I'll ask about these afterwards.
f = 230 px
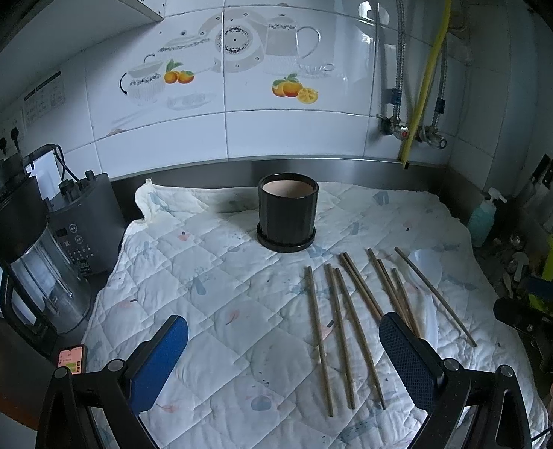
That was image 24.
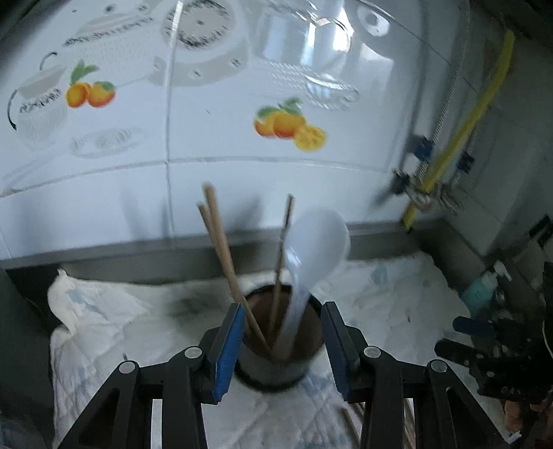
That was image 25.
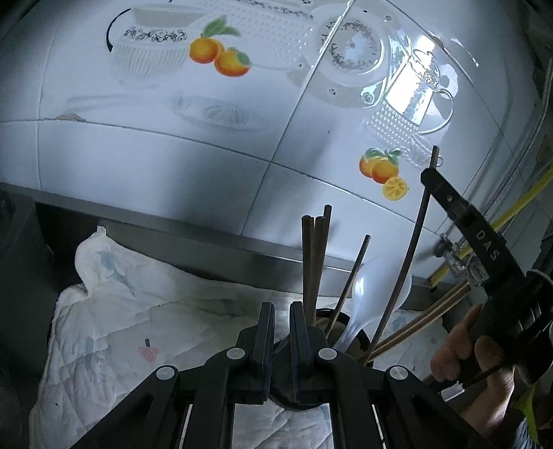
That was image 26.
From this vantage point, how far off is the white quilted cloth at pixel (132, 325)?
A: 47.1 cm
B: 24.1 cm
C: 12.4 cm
B
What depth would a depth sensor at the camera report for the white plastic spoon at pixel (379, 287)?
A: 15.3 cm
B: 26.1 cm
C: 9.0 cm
B
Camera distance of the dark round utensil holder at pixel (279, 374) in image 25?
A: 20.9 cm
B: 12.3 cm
A
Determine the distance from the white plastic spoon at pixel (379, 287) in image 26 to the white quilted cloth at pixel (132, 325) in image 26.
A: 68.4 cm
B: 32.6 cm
B
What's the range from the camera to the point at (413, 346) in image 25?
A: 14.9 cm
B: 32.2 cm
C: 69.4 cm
B
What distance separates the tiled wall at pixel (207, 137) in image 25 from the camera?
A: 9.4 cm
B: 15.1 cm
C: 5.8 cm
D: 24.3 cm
D
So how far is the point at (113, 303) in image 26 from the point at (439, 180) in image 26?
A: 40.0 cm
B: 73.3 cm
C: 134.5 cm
A
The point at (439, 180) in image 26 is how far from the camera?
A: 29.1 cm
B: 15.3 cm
B
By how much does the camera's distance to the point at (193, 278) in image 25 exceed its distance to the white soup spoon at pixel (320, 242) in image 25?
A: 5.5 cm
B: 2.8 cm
A
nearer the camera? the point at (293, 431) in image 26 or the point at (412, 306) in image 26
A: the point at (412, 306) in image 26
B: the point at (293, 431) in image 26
B
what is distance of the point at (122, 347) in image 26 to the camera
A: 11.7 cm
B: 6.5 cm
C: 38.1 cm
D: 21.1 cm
D
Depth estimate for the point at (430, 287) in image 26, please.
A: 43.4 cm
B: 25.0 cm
A
